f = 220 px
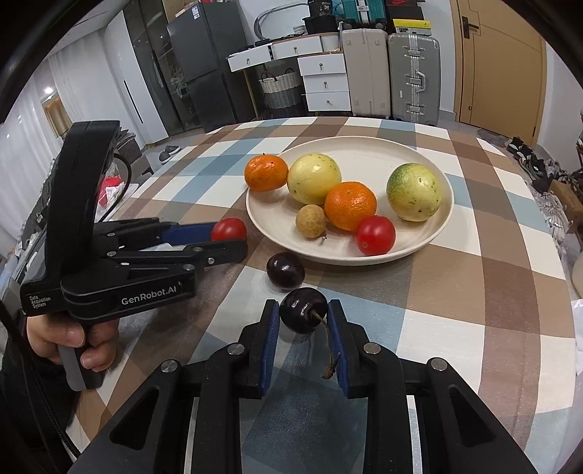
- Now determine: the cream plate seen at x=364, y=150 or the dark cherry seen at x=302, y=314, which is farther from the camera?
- The cream plate
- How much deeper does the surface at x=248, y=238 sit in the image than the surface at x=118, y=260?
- About 11.8 cm
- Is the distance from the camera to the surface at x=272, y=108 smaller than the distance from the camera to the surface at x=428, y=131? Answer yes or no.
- No
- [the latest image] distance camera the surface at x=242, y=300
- About 16.5 cm
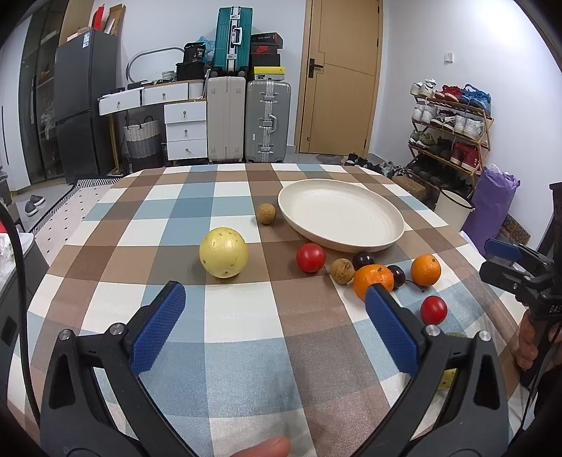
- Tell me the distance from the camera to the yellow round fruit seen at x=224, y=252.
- About 19.3 cm
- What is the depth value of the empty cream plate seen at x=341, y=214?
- About 33.9 cm
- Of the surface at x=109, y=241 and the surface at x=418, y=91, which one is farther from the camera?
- The surface at x=418, y=91
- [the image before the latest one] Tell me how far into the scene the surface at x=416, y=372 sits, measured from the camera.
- About 6.6 cm
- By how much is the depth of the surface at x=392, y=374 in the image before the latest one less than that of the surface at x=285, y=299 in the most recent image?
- 13.8 cm
